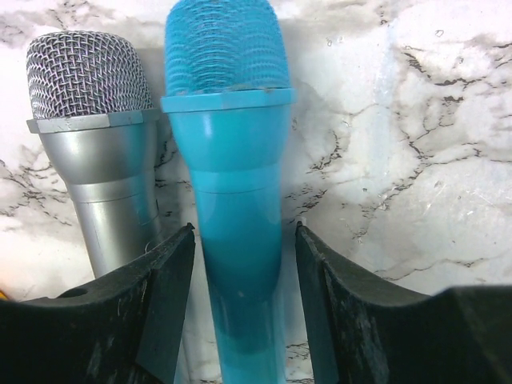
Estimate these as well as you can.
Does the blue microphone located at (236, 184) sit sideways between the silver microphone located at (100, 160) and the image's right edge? yes
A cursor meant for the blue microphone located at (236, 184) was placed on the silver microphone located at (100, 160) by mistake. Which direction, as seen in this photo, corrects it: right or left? right
